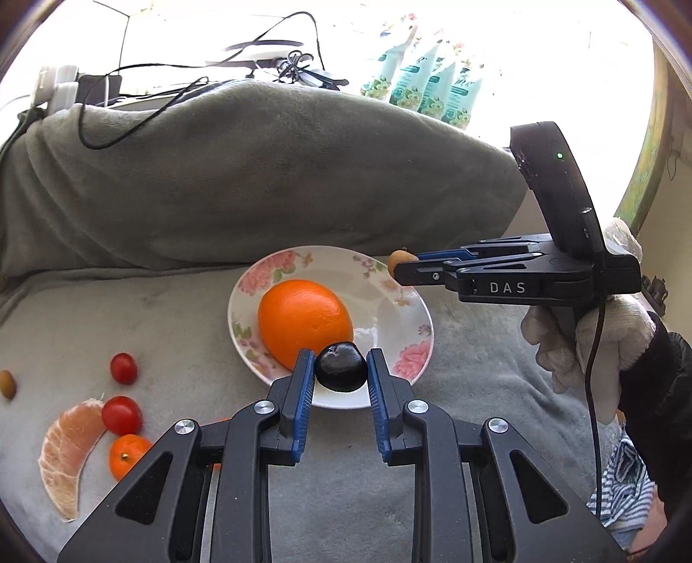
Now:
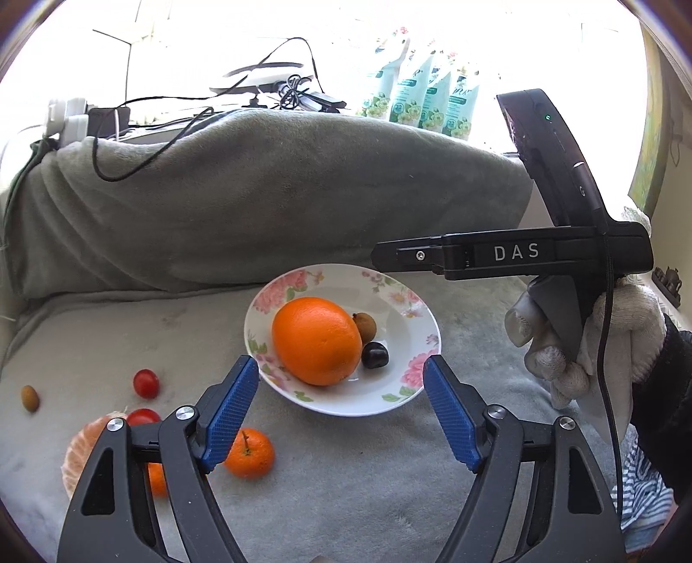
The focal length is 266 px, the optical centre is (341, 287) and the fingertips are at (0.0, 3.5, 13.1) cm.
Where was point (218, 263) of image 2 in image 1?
[203, 240]
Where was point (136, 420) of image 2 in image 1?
[114, 409]
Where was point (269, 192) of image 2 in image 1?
[262, 167]
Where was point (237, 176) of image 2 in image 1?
[229, 148]
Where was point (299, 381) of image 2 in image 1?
[285, 369]
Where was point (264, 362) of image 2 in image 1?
[248, 347]
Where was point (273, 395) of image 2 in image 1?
[257, 383]
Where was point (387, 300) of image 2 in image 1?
[378, 287]
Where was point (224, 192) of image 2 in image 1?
[214, 164]
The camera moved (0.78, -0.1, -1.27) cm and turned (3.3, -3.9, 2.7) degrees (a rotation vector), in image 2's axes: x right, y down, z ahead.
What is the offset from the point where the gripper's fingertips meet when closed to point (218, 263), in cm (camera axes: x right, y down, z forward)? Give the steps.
Same point in image 1: (203, 240)
Lens distortion: too large to triangulate
Depth by eye ~ 27.3 cm
Right of the camera ~ -13.7 cm
Down from the camera ~ -2.8 cm
From the fingertips = (right, down, depth) - fingertips = (-13.7, -2.8, 27.3) - (0.0, 3.5, 13.1) = (-13.7, -6.3, 14.2) cm
Between the fingers? no
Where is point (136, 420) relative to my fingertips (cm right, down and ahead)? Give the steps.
Same point in image 1: (114, 409)
Lens distortion: large, but it mostly cancels out here
With the camera's turn undone = (114, 409) rotated by (-3.3, 3.9, -2.7) degrees = (144, 431)
Parallax in y = 431 - 420 = 11 px
Pixels from centre = 431 - 287 = 144 px
Depth = (focal length * move down - pixels from centre * move ahead) / parallax = (266 * (-0.1) - 144 * (-1.27)) / 11 = (-26.6 - (-182.88)) / 11 = 156.28 / 11 = 14.2 cm
Right of the camera ~ -15.9 cm
Down from the camera ~ 10.3 cm
From the fingertips = (right, down, depth) - fingertips = (-15.9, 10.3, 14.2) - (0.0, 3.5, 13.1) = (-15.9, 6.8, 1.1) cm
Between the fingers? no
